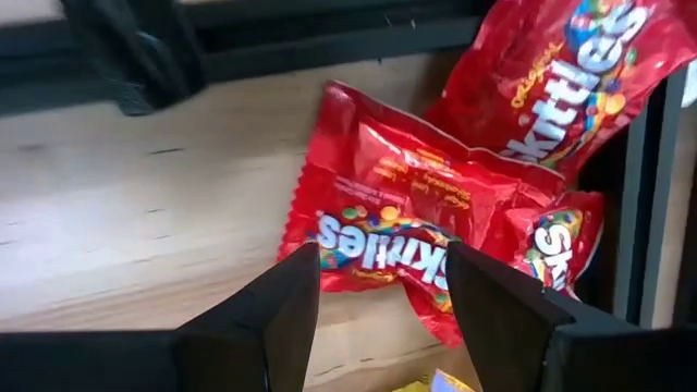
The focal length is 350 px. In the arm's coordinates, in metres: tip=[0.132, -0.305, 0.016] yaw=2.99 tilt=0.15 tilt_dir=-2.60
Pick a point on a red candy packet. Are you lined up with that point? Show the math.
Red candy packet: at (398, 235)
Where the gripper would land: (383, 243)
Gap right in the image ≈ 0.005 m
Gap up in the image ≈ 0.003 m
Image right, in the arm's axes = (cos(yaw), sin(yaw)) = (cos(2.99), sin(2.99)) = (-0.989, 0.151)
Image up, in the arm's axes = (-sin(yaw), cos(yaw)) = (-0.151, -0.989)
Move = gap right × image right + gap up × image up = 0.005 × (-0.989, 0.151) + 0.003 × (-0.151, -0.989) = (-0.005, -0.002) m
Target = tip + move = (0.132, -0.305) + (-0.005, -0.002) = (0.127, -0.307) m
Distance to move = √((-0.005)² + (-0.002)²) = 0.005 m
Lined up (within 0.02 m)? 0.005 < 0.02, so yes
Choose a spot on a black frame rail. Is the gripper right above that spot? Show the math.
Black frame rail: at (643, 196)
Where the gripper would land: (383, 243)
Gap right in the image ≈ 0.095 m
Gap up in the image ≈ 0.014 m
Image right, in the arm's axes = (cos(yaw), sin(yaw)) = (cos(2.99), sin(2.99)) = (-0.989, 0.151)
Image up, in the arm's axes = (-sin(yaw), cos(yaw)) = (-0.151, -0.989)
Move = gap right × image right + gap up × image up = 0.095 × (-0.989, 0.151) + 0.014 × (-0.151, -0.989) = (-0.096, 0.000) m
Target = tip + move = (0.132, -0.305) + (-0.096, 0.000) = (0.036, -0.305) m
Distance to move = √((-0.096)² + 0.000²) = 0.096 m
Lined up (within 0.02 m)? 0.096 ≥ 0.02, so no
